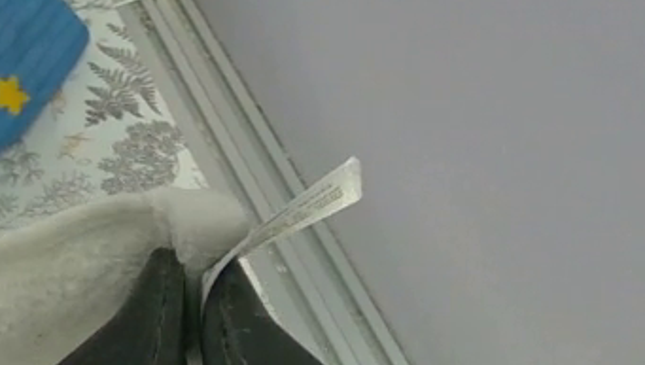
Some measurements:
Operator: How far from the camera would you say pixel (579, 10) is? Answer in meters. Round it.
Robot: About 0.30 metres.
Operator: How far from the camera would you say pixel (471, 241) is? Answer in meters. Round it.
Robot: About 0.43 metres.
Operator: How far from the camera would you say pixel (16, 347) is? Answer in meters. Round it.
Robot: About 0.15 metres.
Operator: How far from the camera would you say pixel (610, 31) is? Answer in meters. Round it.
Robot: About 0.29 metres.
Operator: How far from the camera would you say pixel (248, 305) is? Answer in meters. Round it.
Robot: About 0.11 metres.
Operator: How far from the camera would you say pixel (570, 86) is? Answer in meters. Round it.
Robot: About 0.32 metres.
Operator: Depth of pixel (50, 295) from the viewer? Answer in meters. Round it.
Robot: Somewhere near 0.15 metres.
